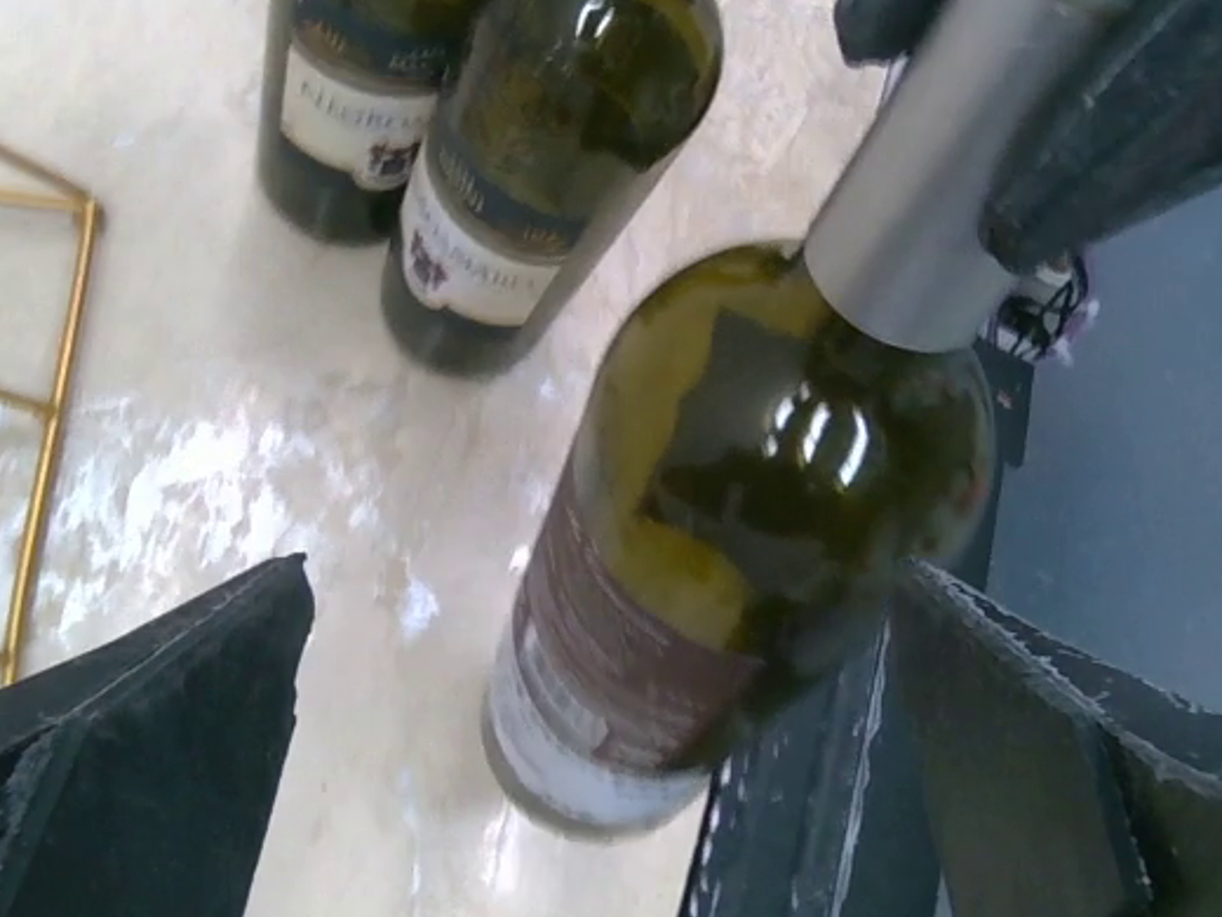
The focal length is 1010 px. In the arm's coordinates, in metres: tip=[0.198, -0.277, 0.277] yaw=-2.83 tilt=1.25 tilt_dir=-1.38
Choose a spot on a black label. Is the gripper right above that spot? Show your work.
Black label: pixel (341, 41)
Spot straight below the gripper: (379, 732)
Gap right in the picture ~ -0.048 m
Gap up in the picture ~ 0.191 m
Picture right, in the arm's axes = (cos(yaw), sin(yaw)) = (cos(-2.83), sin(-2.83)) = (-0.952, -0.307)
Picture up, in the arm's axes = (-sin(yaw), cos(yaw)) = (0.307, -0.952)
Move = gap right * picture right + gap up * picture up = -0.048 * (-0.952, -0.307) + 0.191 * (0.307, -0.952) = (0.104, -0.167) m
Goal = tip + move = (0.198, -0.277) + (0.104, -0.167) = (0.302, -0.444) m
Distance to move = sqrt(0.104**2 + (-0.167)**2) = 0.197 m
Lined up (within 0.02 m)? 0.197 >= 0.02, so no
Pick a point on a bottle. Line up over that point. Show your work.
Bottle: pixel (583, 83)
Spot straight below the gripper: (379, 732)
Gap right in the picture ~ 0.014 m
Gap up in the picture ~ 0.148 m
Picture right, in the arm's axes = (cos(yaw), sin(yaw)) = (cos(-2.83), sin(-2.83)) = (-0.952, -0.307)
Picture up, in the arm's axes = (-sin(yaw), cos(yaw)) = (0.307, -0.952)
Move = gap right * picture right + gap up * picture up = 0.014 * (-0.952, -0.307) + 0.148 * (0.307, -0.952) = (0.032, -0.145) m
Goal = tip + move = (0.198, -0.277) + (0.032, -0.145) = (0.230, -0.422) m
Distance to move = sqrt(0.032**2 + (-0.145)**2) = 0.148 m
Already lined up (within 0.02 m)? 0.148 >= 0.02, so no
